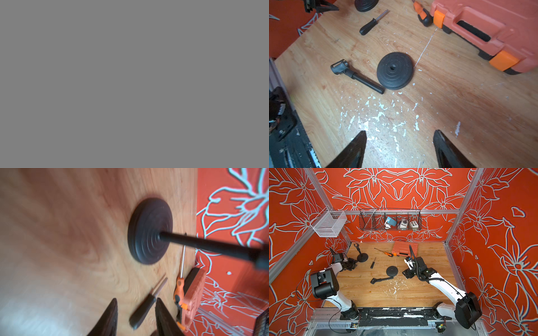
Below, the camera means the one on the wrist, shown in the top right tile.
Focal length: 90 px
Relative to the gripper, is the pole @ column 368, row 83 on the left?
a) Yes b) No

a) Yes

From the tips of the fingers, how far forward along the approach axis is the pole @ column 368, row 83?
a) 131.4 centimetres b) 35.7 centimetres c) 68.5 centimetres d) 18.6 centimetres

d) 18.6 centimetres

